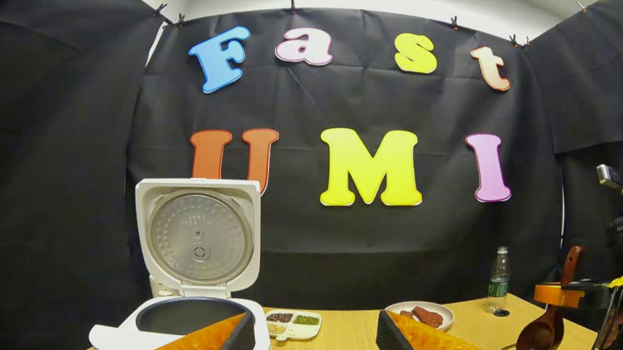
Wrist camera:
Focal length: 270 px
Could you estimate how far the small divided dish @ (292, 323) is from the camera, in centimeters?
53.4
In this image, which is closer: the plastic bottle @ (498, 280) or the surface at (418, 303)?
plastic bottle @ (498, 280)
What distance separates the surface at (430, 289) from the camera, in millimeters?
746
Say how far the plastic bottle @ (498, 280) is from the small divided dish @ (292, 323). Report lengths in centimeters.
54.1
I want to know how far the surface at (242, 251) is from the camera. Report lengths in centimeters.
44.0
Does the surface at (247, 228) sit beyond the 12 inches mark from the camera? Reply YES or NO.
YES
